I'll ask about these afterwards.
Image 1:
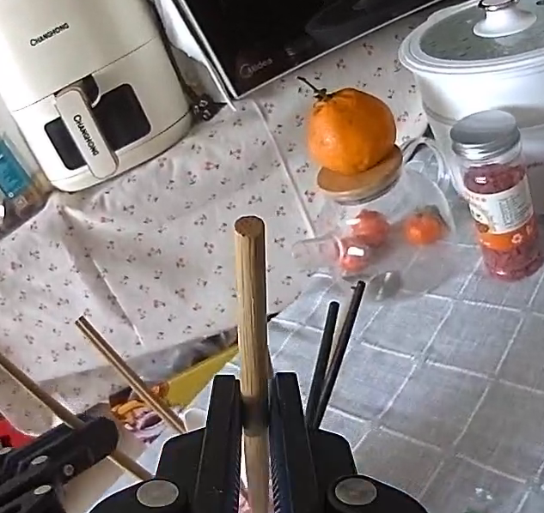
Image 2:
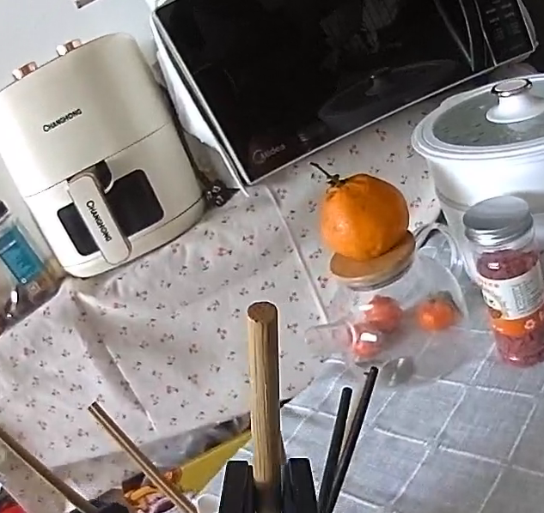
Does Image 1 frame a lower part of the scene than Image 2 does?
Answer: yes
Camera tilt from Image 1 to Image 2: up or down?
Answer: up
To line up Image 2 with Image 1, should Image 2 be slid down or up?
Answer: up
